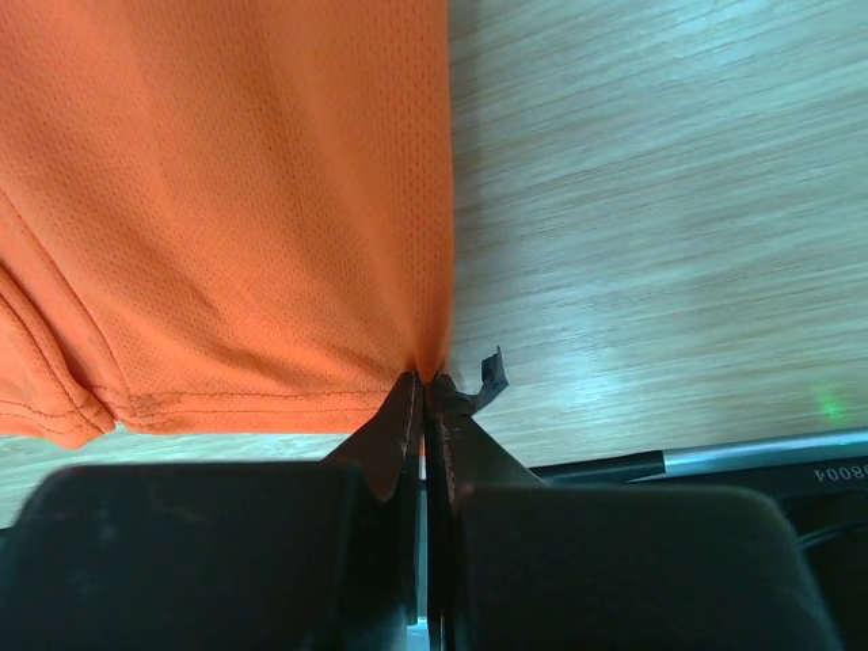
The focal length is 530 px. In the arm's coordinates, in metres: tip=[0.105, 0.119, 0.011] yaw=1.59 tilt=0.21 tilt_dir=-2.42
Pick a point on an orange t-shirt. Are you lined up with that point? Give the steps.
Orange t-shirt: at (227, 170)
Where the gripper would land: (429, 374)
Error right in the picture ≈ -0.048 m
Error up in the picture ≈ 0.057 m
Picture right, in the arm's axes = (cos(yaw), sin(yaw)) = (cos(1.59), sin(1.59)) = (-0.019, 1.000)
Picture up, in the arm's axes = (-sin(yaw), cos(yaw)) = (-1.000, -0.019)
Move = error right × picture right + error up × picture up = -0.048 × (-0.019, 1.000) + 0.057 × (-1.000, -0.019) = (-0.056, -0.049) m
Goal = tip + move = (0.105, 0.119) + (-0.056, -0.049) = (0.049, 0.070) m
Length of the move = √((-0.056)² + (-0.049)²) = 0.074 m
Lined up (within 0.02 m)? 0.074 ≥ 0.02, so no
